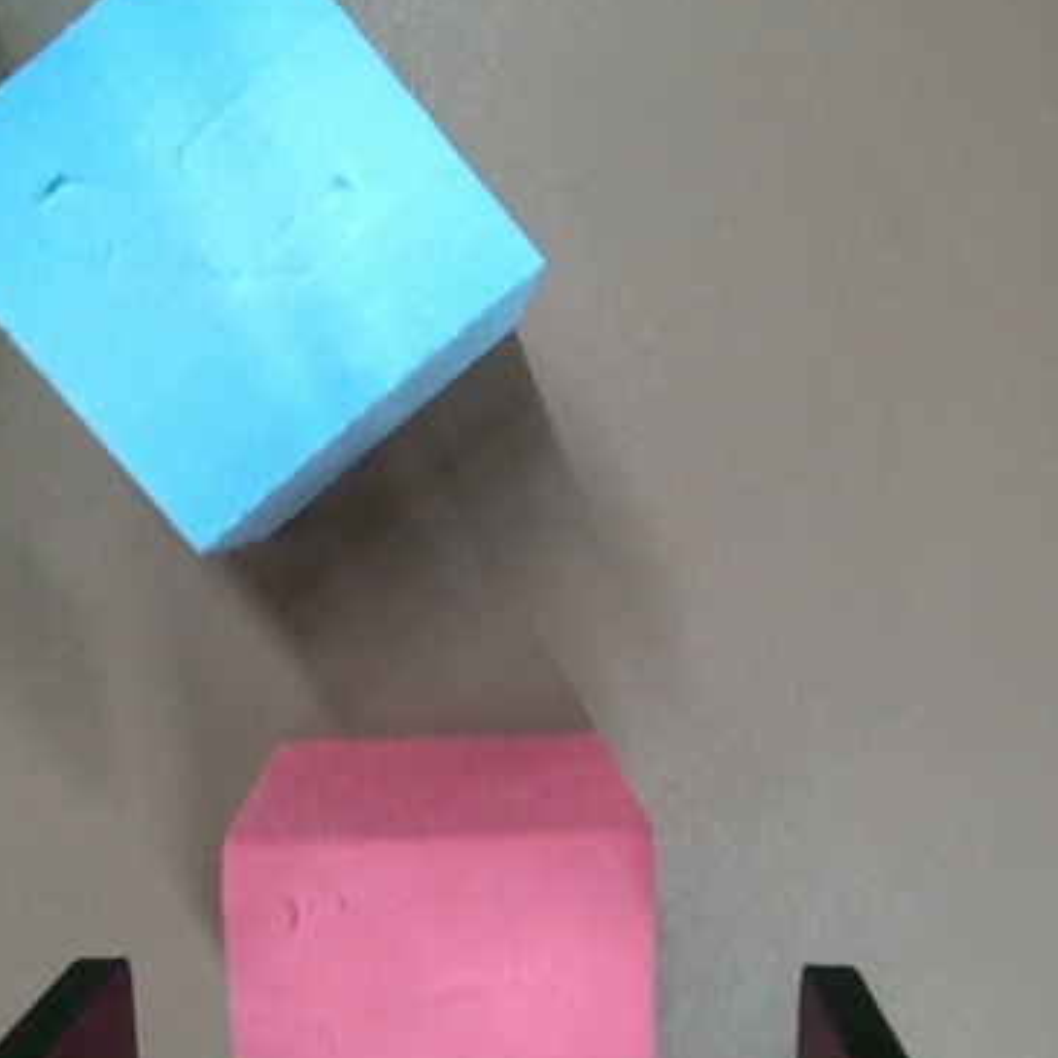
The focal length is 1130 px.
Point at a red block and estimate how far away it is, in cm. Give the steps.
Position in the image: (441, 995)
Opposite edges: (229, 998), (654, 981)
Size in pixels = √((654 − 229)² + (998 − 981)²) = 425 px
Real size ≈ 5.9 cm
Depth = focal length × real size / size in pixels = 1130 × 5.9 / 425 = 15.7 cm
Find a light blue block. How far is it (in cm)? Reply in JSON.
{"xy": [214, 211], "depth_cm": 14.4}
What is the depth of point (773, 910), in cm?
22.1
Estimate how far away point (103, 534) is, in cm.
20.3
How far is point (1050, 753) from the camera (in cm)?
22.3
